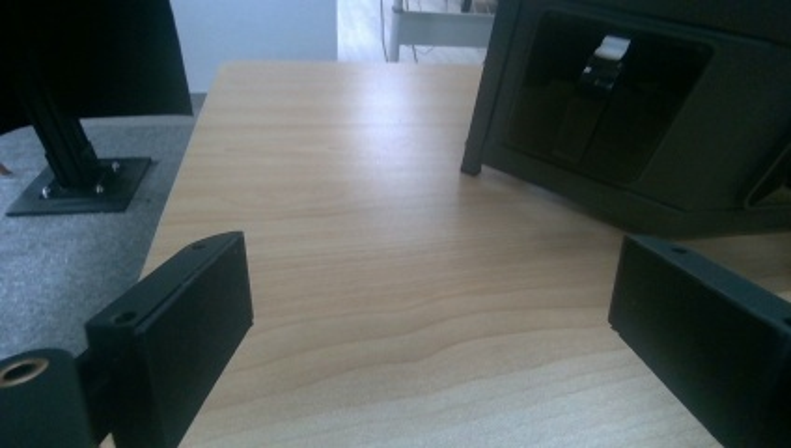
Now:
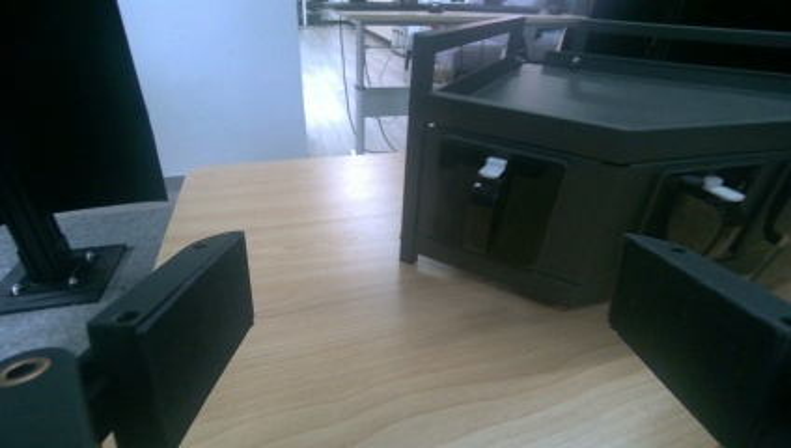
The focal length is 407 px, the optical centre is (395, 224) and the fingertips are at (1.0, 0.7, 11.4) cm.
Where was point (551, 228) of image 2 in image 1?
[668, 136]
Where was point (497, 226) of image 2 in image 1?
[598, 129]
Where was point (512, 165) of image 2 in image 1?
[636, 46]
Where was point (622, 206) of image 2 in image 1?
[779, 107]
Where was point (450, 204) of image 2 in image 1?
[541, 99]
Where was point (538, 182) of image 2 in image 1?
[667, 70]
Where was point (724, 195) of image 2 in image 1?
out of view
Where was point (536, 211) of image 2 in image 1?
[653, 112]
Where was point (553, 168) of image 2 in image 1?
[693, 52]
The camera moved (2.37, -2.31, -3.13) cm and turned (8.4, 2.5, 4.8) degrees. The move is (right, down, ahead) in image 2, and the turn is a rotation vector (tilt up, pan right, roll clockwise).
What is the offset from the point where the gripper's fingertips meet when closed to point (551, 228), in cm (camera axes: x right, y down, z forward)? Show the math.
Same point in image 1: (668, 136)
Lens distortion: small
With the camera's turn undone = (668, 136) rotated by (-8.4, -2.5, -4.8) degrees = (632, 178)
Parallax in x = 632 - 551 = 81 px
Pixels from centre = 632 - 395 = 237 px
Depth = (focal length * move right - pixels from centre * move ahead) / parallax = (407 * 2.37 - 237 * (-3.13)) / 81 = (964.59 - (-741.81)) / 81 = 1706.4 / 81 = 21.1 cm
Right of the camera = (x - centre x) * depth / focal length = (551 - 395) * 21.1 / 407 = 8.1 cm
Down from the camera = (y - centre y) * depth / focal length = (228 - 224) * 21.1 / 407 = 0.2 cm
Offset = (right, down, depth) - fingertips = (8.1, 0.2, 21.1) - (1.0, 0.7, 11.4) = (7.1, -0.5, 9.7) cm
Between the fingers? no
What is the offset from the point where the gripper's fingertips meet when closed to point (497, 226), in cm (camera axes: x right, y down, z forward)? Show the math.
Same point in image 1: (598, 129)
Lens distortion: small
With the camera's turn undone = (598, 129) rotated by (-8.4, -2.5, -4.8) degrees = (566, 176)
Parallax in x = 566 - 497 = 69 px
Pixels from centre = 566 - 395 = 171 px
Depth = (focal length * move right - pixels from centre * move ahead) / parallax = (407 * 2.37 - 171 * (-3.13)) / 69 = (964.59 - (-535.23)) / 69 = 1499.82 / 69 = 21.7 cm
Right of the camera = (x - centre x) * depth / focal length = (497 - 395) * 21.7 / 407 = 5.4 cm
Down from the camera = (y - centre y) * depth / focal length = (226 - 224) * 21.7 / 407 = 0.1 cm
Offset = (right, down, depth) - fingertips = (5.4, 0.1, 21.7) - (1.0, 0.7, 11.4) = (4.4, -0.6, 10.3) cm
Between the fingers? no
